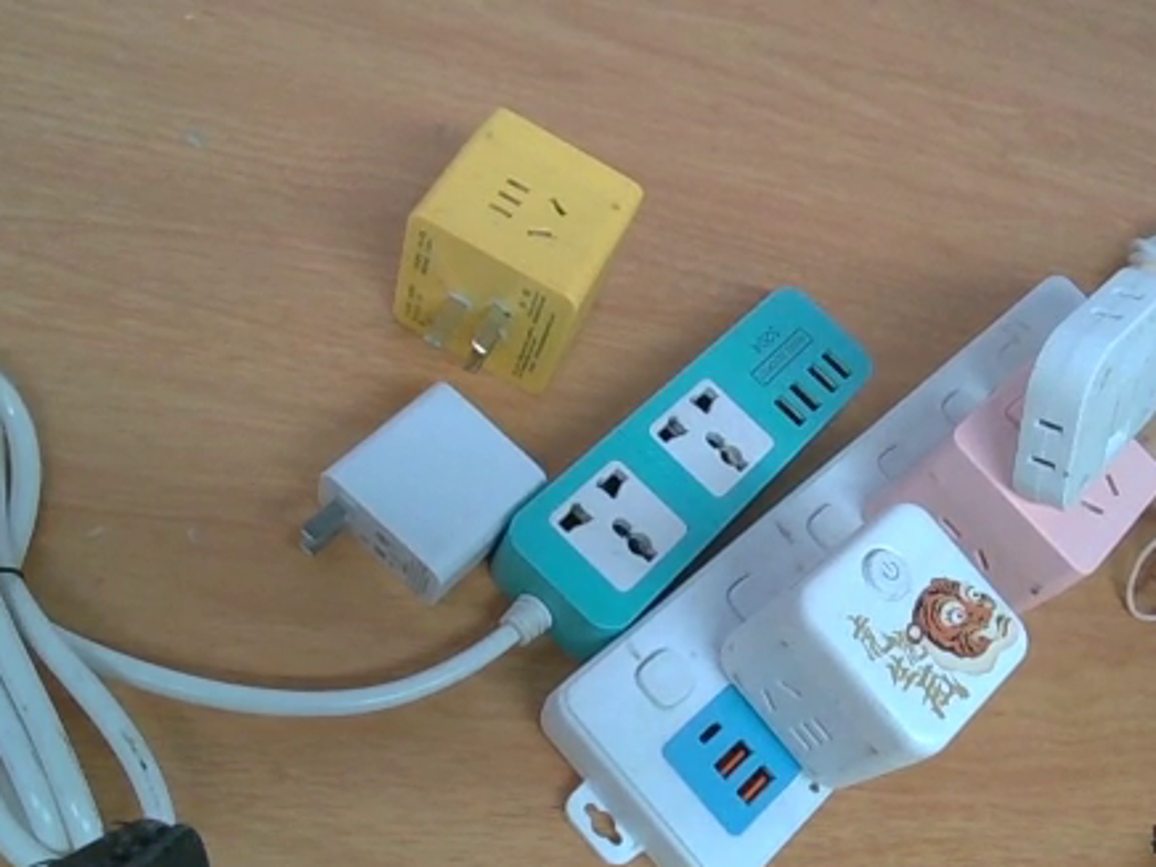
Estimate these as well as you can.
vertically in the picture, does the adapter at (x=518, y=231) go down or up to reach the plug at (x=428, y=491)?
down

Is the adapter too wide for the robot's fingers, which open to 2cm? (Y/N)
Y

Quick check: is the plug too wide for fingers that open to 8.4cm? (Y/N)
N

